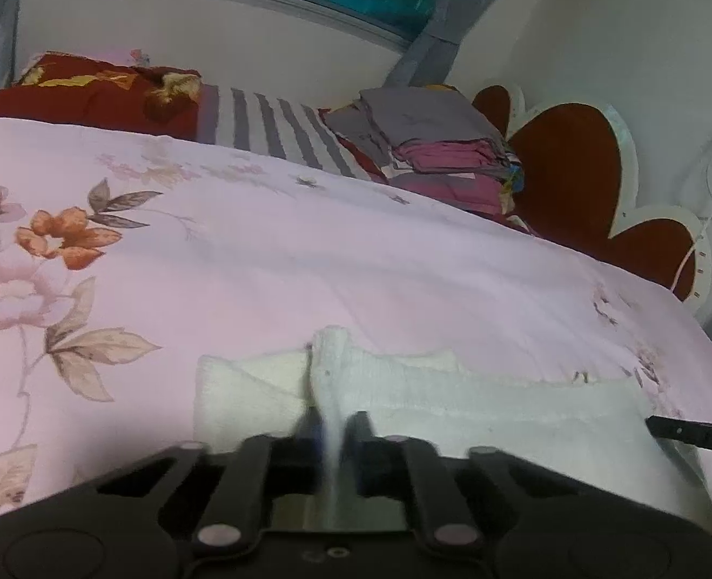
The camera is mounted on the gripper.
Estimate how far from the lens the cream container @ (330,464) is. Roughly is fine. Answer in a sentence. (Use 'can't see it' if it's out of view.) can't see it
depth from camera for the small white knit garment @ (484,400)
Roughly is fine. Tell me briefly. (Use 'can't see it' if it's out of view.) Looks like 21 cm.
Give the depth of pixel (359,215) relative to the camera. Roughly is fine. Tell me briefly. 31 cm or so.
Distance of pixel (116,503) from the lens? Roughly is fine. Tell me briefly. 6 cm or so.
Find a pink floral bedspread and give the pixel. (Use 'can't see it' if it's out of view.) (240,260)
